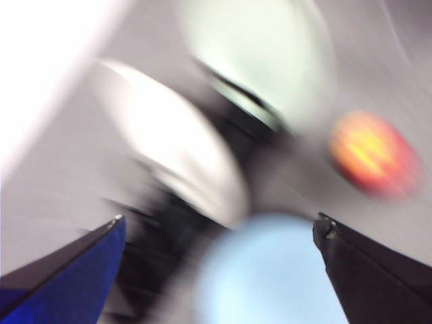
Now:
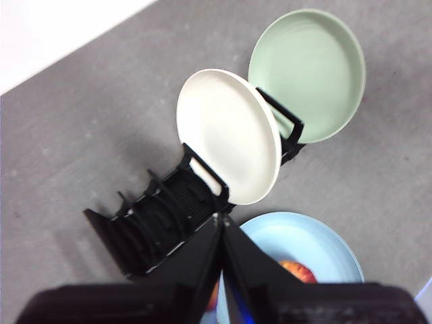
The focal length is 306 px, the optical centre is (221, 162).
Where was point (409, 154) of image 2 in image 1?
out of view
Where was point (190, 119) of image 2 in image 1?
[155, 133]
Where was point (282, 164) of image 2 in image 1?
[275, 156]
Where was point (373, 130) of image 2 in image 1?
[392, 82]
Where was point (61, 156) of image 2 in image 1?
[73, 191]
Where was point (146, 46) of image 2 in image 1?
[131, 56]
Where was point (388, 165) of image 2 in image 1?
[417, 126]
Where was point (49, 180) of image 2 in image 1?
[66, 217]
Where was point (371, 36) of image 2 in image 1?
out of view
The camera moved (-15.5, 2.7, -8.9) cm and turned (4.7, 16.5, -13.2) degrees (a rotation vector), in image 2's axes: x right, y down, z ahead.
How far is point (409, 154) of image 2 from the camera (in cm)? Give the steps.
Match in image 1: out of view, so can't triangulate
Depth ≈ 51.1 cm
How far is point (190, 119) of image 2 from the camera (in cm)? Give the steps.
Match in image 1: (155, 133)
Lens distortion: small
Without the rotation = (155, 133) rotated by (-4.7, -16.5, 13.2) degrees = (62, 130)
Shift in x = 62 - 190 = -128 px
Pixels from centre = 62 - 221 = -159 px
Depth = (focal length · move right - pixels from centre · move ahead) / shift = (306 · (-15.5) - (-159) · (-8.9)) / (-128) = (-4743 - 1415.1) / (-128) = -6158.1 / (-128) = 48.1 cm
